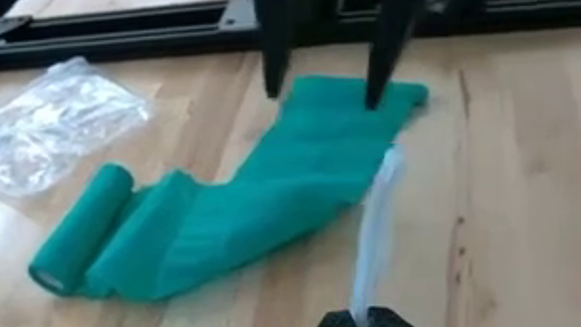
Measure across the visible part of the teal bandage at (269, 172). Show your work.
Physical span ≈ 31.7 cm
Opposite edges: (31, 279), (424, 104)
Span in pixels = √((424 − 31)² + (279 − 104)²) = 430 px
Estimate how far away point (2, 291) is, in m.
0.427
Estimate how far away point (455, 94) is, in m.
0.495
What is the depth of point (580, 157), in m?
0.420
